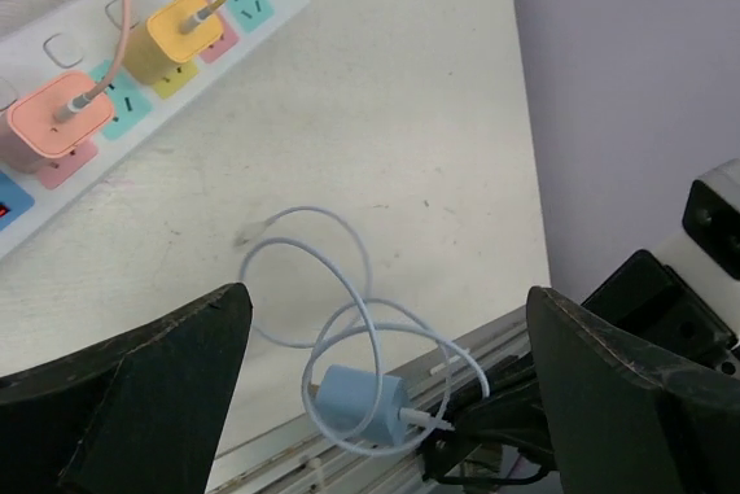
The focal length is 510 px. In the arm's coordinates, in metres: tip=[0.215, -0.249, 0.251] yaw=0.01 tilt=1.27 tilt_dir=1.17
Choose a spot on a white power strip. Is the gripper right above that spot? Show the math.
White power strip: at (73, 38)
Going straight down, the gripper lands at: (78, 314)
Offset right in the image ≈ -0.032 m
Offset up in the image ≈ 0.144 m
Image right, in the arm's axes = (cos(yaw), sin(yaw)) = (cos(0.01), sin(0.01)) = (1.000, 0.010)
Image up, in the arm's axes = (-sin(yaw), cos(yaw)) = (-0.010, 1.000)
Move = offset right × image right + offset up × image up = -0.032 × (1.000, 0.010) + 0.144 × (-0.010, 1.000) = (-0.033, 0.144) m
New position = tip + move = (0.215, -0.249) + (-0.033, 0.144) = (0.182, -0.105) m
Length of the move = √((-0.033)² + 0.144²) = 0.148 m
Lined up (within 0.02 m)? 0.148 ≥ 0.02, so no
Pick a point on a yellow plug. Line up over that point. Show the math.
Yellow plug: at (160, 47)
Going straight down, the gripper lands at: (78, 314)
Offset right in the image ≈ -0.004 m
Offset up in the image ≈ 0.136 m
Image right, in the arm's axes = (cos(yaw), sin(yaw)) = (cos(0.01), sin(0.01)) = (1.000, 0.010)
Image up, in the arm's axes = (-sin(yaw), cos(yaw)) = (-0.010, 1.000)
Move = offset right × image right + offset up × image up = -0.004 × (1.000, 0.010) + 0.136 × (-0.010, 1.000) = (-0.005, 0.136) m
New position = tip + move = (0.215, -0.249) + (-0.005, 0.136) = (0.210, -0.113) m
Length of the move = √((-0.005)² + 0.136²) = 0.136 m
Lined up to begin with (within 0.02 m)? 0.136 ≥ 0.02, so no
